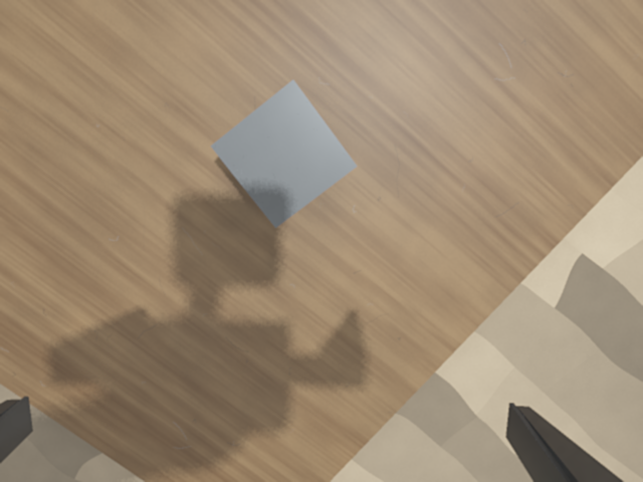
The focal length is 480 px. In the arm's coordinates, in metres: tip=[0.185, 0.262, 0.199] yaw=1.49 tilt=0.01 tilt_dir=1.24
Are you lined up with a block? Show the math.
Block: pixel (283, 154)
Going straight down, the gripper lands at: (297, 248)
Error right in the image ≈ -0.004 m
Error up in the image ≈ 0.051 m
Image right, in the arm's axes = (cos(yaw), sin(yaw)) = (cos(1.49), sin(1.49)) = (0.081, 0.997)
Image up, in the arm's axes = (-sin(yaw), cos(yaw)) = (-0.997, 0.081)
Move = error right · image right + error up · image up = -0.004 · (0.081, 0.997) + 0.051 · (-0.997, 0.081) = (-0.051, 0.000) m
New position = tip + move = (0.185, 0.262) + (-0.051, 0.000) = (0.134, 0.262) m
Length of the move = √((-0.051)² + 0.000²) = 0.051 m
Lined up (within 0.02 m)? 0.051 ≥ 0.02, so no
